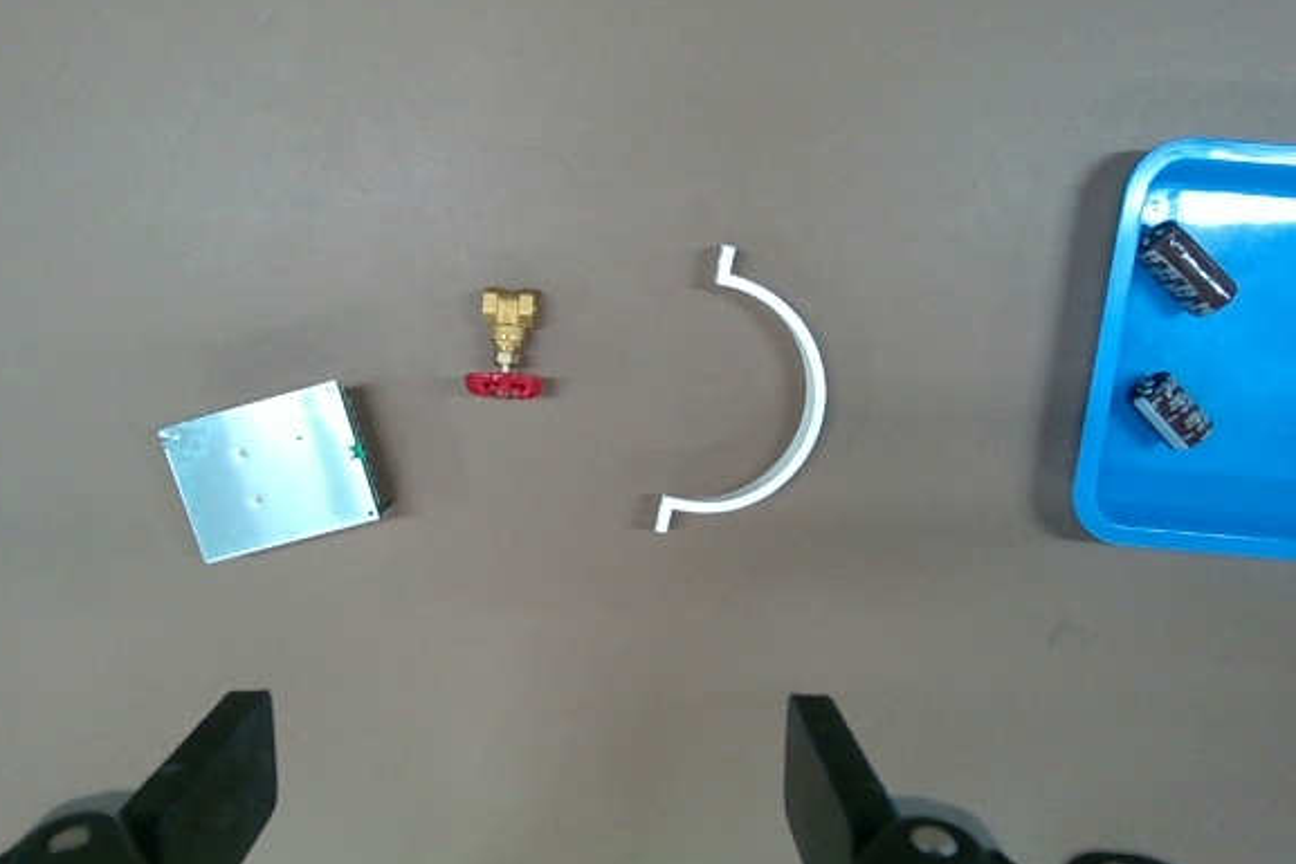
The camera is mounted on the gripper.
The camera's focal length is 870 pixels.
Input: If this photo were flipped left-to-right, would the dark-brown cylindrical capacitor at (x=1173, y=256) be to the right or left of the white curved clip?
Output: left
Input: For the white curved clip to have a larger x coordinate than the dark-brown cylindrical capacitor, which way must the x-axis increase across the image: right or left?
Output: left
